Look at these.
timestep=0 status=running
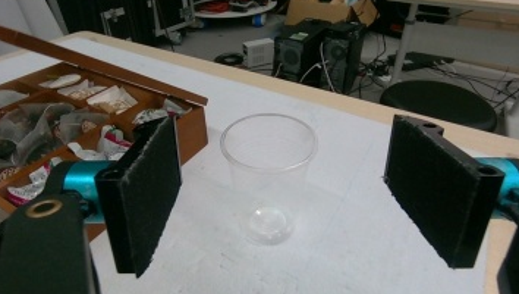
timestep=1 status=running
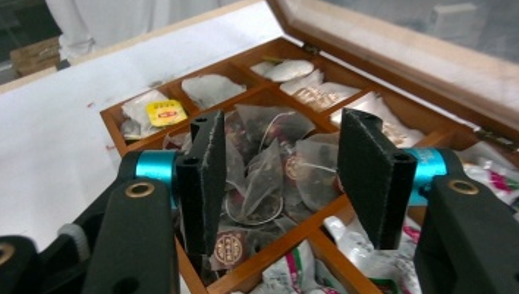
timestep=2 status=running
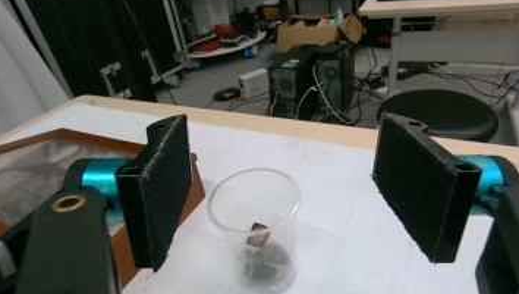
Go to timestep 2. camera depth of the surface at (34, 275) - 0.050 metres
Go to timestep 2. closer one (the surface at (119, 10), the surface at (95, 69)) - the surface at (119, 10)
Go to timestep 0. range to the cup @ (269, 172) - 0.206 metres
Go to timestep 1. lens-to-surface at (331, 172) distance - 0.189 metres
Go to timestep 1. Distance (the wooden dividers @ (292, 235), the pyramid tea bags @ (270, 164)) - 0.052 metres
